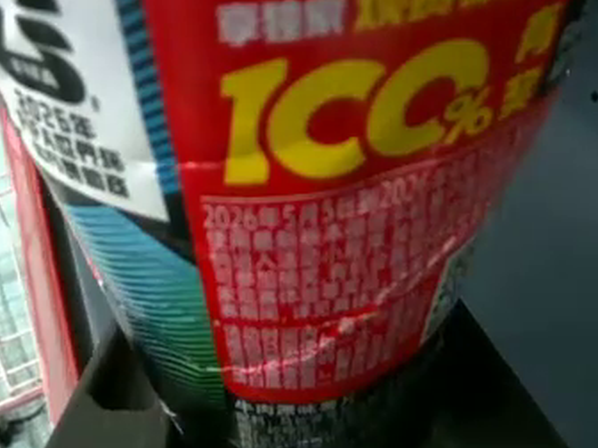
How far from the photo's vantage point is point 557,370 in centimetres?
24.4

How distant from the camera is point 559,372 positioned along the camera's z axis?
0.243 m

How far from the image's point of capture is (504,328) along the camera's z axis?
0.838 feet

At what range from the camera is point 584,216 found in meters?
0.301

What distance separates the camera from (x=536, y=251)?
284 millimetres

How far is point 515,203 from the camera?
30.4 centimetres

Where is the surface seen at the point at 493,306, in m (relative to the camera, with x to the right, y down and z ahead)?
(0.083, 0.036, 0.262)

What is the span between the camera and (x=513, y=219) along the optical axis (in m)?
0.296

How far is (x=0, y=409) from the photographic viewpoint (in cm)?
112.1

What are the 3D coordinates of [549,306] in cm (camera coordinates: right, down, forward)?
(10.6, 3.6, 26.3)

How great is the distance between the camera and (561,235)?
29.1 centimetres

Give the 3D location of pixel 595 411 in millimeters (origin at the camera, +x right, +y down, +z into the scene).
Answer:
(111, 71, 233)
